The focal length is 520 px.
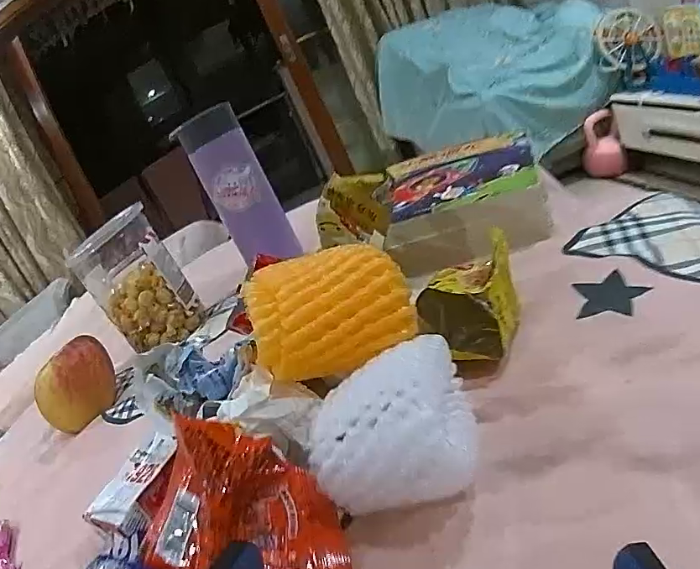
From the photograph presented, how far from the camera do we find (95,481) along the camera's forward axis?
1.119ft

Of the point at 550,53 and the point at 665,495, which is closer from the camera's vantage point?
the point at 665,495

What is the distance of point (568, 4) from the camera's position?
69.89 inches

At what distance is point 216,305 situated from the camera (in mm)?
558

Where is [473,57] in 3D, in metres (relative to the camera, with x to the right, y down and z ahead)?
(0.450, -0.941, 1.916)

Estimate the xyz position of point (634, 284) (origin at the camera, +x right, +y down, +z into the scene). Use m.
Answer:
(0.157, -0.006, 0.259)

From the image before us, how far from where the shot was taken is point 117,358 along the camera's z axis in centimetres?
59.2

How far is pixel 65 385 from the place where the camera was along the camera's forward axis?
0.427m

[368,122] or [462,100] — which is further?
[368,122]

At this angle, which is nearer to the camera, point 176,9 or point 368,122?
point 368,122

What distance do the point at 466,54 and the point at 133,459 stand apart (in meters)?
2.058

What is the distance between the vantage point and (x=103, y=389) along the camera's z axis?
455 millimetres

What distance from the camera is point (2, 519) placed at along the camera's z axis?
37.7cm

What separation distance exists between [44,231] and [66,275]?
0.269 metres

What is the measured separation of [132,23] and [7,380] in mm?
2394

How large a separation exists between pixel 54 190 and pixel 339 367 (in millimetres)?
2700

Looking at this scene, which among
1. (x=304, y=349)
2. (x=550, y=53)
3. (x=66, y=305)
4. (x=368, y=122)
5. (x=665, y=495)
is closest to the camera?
(x=665, y=495)

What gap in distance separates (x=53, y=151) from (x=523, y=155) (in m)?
2.718

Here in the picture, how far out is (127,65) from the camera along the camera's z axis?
305.5cm

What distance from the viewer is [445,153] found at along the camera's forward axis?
0.497m

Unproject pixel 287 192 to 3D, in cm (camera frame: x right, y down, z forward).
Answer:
(-47.3, -69.4, 381.8)

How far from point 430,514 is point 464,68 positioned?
2009mm

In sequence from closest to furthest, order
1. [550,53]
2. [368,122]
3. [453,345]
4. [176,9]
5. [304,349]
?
[304,349] < [453,345] < [550,53] < [368,122] < [176,9]
